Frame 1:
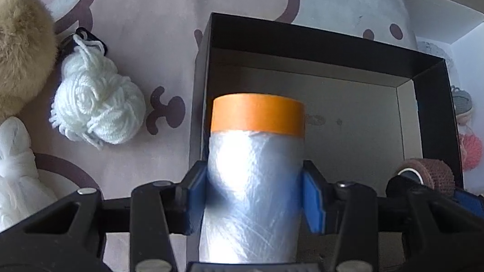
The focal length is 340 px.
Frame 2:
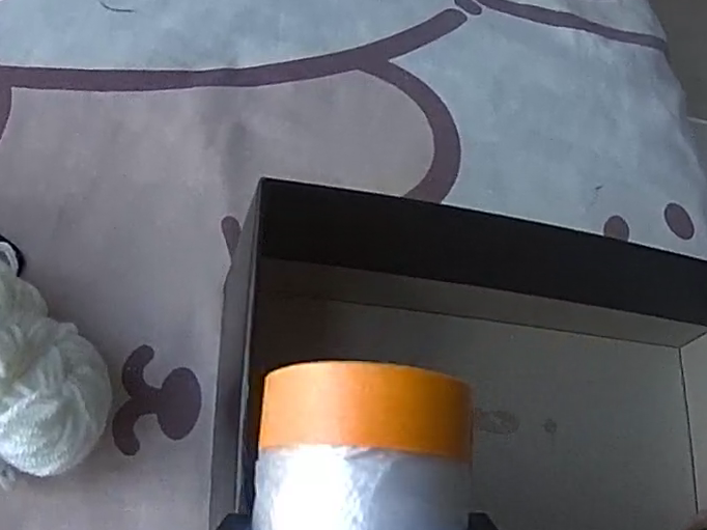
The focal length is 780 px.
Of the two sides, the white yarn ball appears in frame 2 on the left.
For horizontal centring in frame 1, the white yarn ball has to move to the right.
